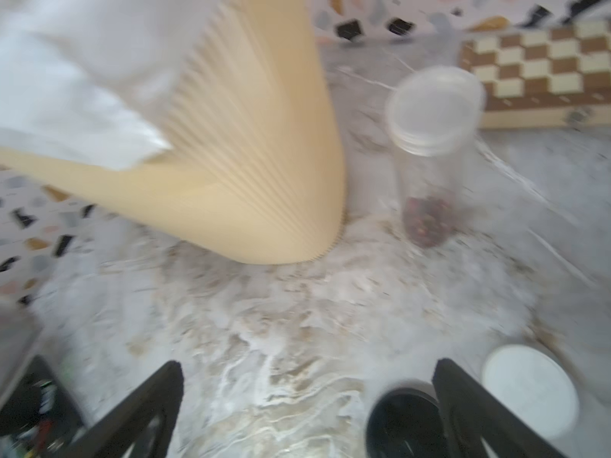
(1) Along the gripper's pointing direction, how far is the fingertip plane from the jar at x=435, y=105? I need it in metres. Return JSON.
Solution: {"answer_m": 0.115}
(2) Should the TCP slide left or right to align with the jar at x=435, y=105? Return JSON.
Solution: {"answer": "right"}
